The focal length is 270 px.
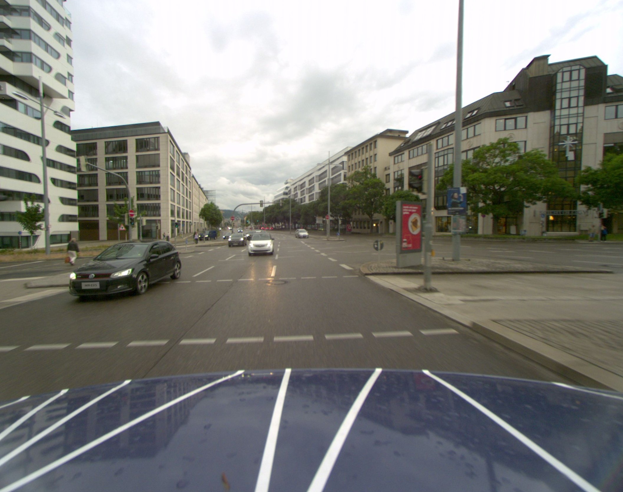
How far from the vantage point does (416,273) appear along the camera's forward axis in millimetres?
9452

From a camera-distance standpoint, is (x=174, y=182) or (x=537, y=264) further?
(x=174, y=182)

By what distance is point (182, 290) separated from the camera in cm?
794

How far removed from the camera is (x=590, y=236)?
98.2 ft

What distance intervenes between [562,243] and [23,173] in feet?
218

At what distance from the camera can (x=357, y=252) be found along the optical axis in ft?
60.8

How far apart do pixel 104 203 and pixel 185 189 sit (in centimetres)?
2307

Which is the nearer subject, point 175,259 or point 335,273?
point 175,259

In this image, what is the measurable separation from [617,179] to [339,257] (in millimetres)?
34813

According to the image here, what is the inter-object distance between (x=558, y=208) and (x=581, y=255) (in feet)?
100

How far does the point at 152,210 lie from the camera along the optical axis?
65353mm

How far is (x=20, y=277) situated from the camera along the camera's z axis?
11393mm

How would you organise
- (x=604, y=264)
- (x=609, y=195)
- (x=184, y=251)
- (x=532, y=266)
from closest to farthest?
(x=532, y=266) → (x=604, y=264) → (x=184, y=251) → (x=609, y=195)

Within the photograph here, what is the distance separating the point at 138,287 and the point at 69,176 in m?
56.3

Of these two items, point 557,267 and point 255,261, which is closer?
point 557,267

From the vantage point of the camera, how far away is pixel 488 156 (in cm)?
3686

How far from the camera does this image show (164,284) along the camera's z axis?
8.78 meters

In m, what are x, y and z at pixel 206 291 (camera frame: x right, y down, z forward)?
(-3.15, 1.34, 7.70)

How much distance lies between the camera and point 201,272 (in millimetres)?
11589

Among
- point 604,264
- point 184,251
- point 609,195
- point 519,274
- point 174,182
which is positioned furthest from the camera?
point 174,182

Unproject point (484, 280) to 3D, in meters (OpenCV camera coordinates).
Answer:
(5.36, 1.06, 9.01)

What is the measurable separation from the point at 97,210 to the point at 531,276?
7299 centimetres

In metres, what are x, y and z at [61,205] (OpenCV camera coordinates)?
(-43.89, -7.02, 42.73)
